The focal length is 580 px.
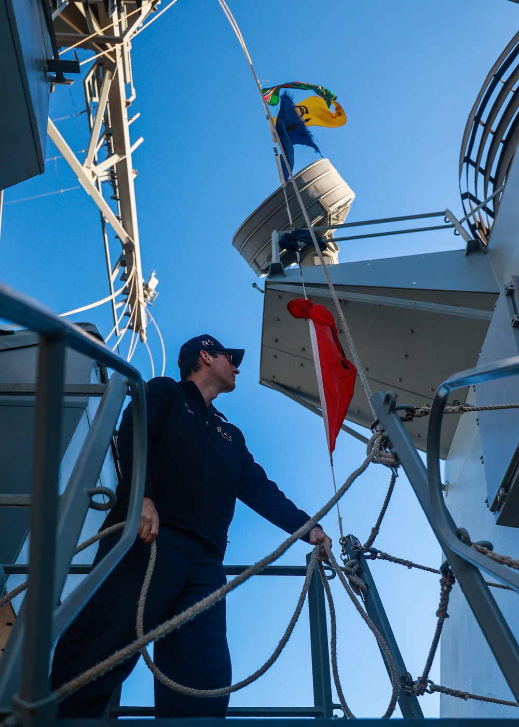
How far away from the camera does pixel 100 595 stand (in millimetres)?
1776

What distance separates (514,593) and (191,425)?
84.3 inches

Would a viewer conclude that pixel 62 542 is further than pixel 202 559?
No

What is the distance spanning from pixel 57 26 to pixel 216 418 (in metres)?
6.38

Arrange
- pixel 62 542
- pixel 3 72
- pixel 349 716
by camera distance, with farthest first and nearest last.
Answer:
pixel 3 72 → pixel 349 716 → pixel 62 542

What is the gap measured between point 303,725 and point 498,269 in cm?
436

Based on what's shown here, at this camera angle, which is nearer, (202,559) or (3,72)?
(202,559)

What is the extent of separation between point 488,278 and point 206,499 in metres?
3.57

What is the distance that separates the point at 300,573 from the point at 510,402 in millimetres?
1195

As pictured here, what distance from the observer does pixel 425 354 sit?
4.82 metres

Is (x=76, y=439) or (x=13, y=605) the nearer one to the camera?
(x=13, y=605)

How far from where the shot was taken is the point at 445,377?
4.75 meters

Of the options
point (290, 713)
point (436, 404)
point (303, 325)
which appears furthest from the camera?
point (303, 325)

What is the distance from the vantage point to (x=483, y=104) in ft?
18.9

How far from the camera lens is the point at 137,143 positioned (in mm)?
8758

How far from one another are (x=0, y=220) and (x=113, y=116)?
5.09 metres

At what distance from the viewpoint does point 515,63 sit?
213 inches

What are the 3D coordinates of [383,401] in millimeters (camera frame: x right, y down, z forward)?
(385, 117, 1817)

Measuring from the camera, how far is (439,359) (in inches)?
189

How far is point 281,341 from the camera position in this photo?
5.42 meters

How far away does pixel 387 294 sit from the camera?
186 inches

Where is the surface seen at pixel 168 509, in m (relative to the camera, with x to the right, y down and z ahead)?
(-0.33, 0.53, 2.11)

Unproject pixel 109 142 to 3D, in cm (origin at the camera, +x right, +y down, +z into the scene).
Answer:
(-221, -325, 860)
